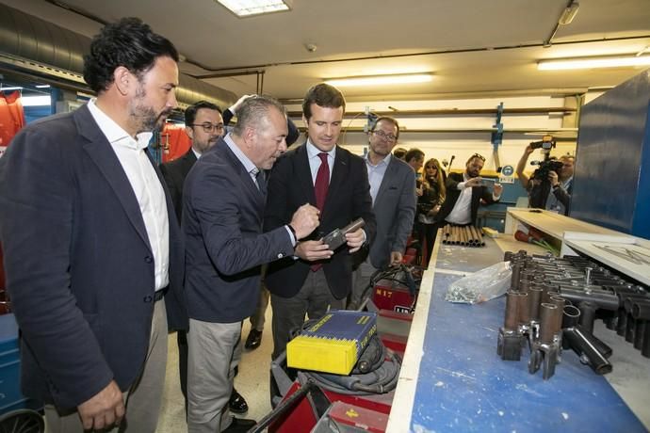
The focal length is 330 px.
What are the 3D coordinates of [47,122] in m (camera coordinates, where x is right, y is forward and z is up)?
(-0.70, 0.84, 0.24)

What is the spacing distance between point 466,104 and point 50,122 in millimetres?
6554

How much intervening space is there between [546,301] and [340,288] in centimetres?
93

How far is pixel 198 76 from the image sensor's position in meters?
5.58

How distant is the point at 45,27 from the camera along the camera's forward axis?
2701 millimetres

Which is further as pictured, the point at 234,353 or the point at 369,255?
the point at 369,255

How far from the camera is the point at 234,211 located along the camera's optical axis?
1.21 metres

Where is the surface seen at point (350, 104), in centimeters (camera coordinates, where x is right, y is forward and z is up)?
(54, 696, 234)

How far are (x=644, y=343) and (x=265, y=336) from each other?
2496mm

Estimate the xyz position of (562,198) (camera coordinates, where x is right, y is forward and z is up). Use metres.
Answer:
(2.16, 3.02, 0.17)

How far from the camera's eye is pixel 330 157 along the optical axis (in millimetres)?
1777

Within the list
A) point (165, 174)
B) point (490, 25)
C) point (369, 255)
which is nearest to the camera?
point (165, 174)

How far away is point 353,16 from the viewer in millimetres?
3266

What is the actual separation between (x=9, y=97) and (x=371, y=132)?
3031mm

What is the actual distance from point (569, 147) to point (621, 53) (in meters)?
1.89

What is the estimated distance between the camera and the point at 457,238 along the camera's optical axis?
2.83m

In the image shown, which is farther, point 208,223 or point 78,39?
point 78,39

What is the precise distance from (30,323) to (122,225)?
29 cm

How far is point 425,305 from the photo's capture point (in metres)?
1.42

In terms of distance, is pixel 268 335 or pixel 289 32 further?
pixel 289 32

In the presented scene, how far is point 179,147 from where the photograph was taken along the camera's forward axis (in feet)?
16.6

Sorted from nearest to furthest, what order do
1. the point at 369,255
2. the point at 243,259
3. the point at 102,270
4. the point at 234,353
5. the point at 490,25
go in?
the point at 102,270 < the point at 243,259 < the point at 234,353 < the point at 369,255 < the point at 490,25

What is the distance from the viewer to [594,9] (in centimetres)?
300
